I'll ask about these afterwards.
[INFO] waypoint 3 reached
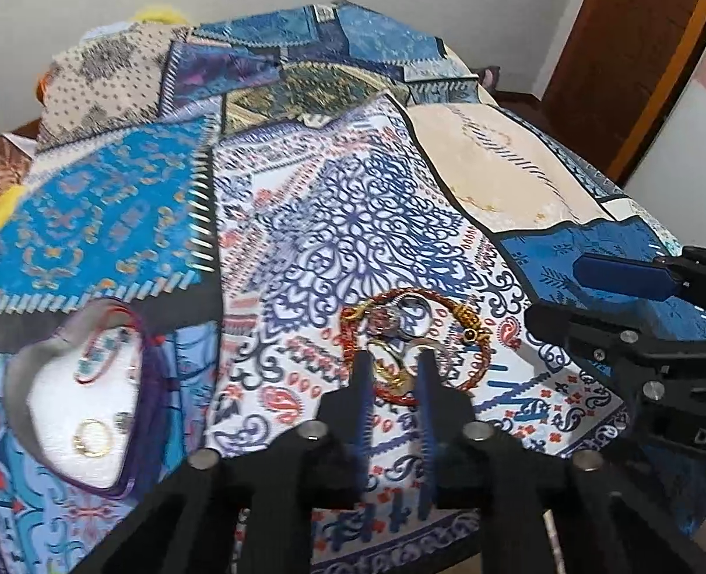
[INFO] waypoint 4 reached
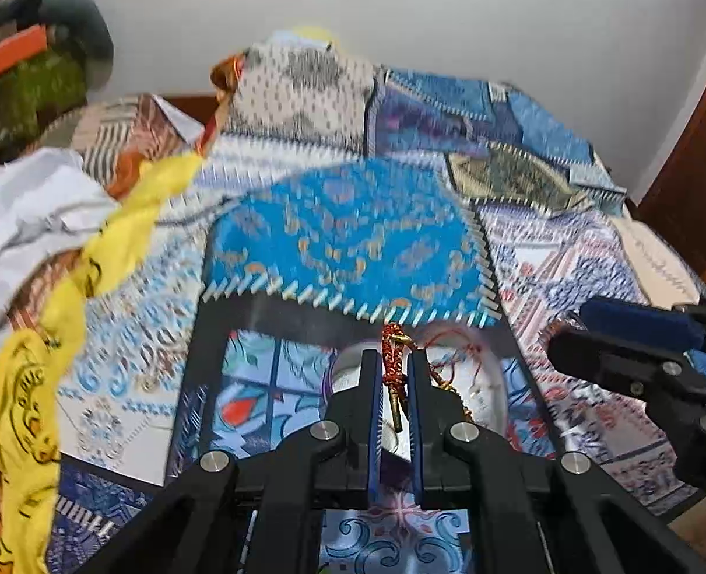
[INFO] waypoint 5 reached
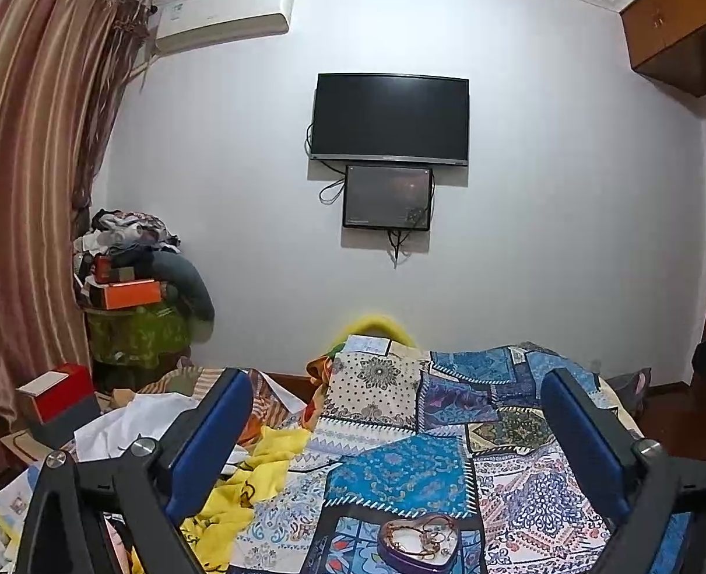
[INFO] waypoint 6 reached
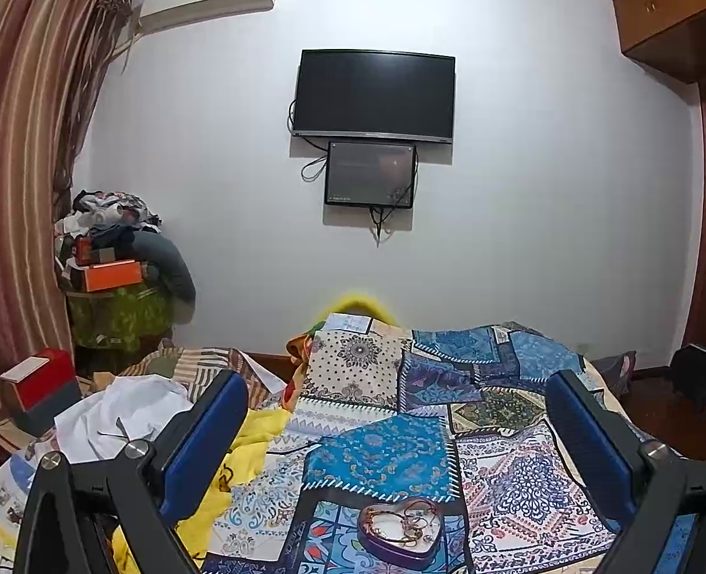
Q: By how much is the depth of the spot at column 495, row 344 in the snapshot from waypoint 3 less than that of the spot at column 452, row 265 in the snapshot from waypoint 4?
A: 12.3 centimeters
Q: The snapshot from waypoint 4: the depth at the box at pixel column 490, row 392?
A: 18.3 centimeters
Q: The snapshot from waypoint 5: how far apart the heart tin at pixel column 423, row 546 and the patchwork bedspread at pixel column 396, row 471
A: 18.1 centimeters
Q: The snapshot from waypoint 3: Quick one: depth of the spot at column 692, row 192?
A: 69.5 centimeters
